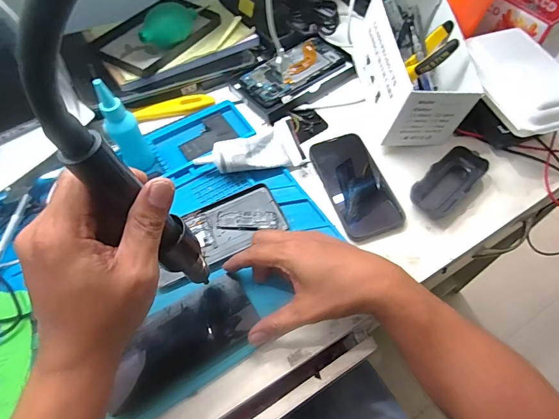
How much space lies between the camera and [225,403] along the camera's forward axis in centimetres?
35.2

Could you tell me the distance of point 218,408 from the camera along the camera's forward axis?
1.148ft

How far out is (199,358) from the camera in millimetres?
464

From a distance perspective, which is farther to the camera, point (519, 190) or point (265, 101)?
point (265, 101)

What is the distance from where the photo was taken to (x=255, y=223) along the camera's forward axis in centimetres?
43.7

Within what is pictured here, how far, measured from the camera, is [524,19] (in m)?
0.499

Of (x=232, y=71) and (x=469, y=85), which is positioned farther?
(x=232, y=71)

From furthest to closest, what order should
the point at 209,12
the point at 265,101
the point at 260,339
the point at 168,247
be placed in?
the point at 209,12 > the point at 265,101 > the point at 260,339 > the point at 168,247

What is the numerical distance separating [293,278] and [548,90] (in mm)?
387

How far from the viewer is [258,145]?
0.469 metres

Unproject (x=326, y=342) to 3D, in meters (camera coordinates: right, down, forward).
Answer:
(0.050, 0.139, 0.372)

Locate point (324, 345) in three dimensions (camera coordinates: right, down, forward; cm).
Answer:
(4.8, 14.3, 37.1)

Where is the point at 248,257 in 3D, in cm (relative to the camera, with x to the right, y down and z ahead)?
(-3.0, 4.9, 37.2)

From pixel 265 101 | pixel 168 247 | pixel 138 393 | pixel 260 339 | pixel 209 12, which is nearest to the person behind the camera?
pixel 168 247

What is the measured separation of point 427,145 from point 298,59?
0.771ft

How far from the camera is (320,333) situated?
0.374 m

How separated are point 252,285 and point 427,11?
43.7cm

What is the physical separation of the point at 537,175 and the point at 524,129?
0.284ft

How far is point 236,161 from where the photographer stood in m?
0.461

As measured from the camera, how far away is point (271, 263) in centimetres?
35.5

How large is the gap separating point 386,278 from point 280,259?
0.099 meters

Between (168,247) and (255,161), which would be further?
(255,161)

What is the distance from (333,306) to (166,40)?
0.432 meters
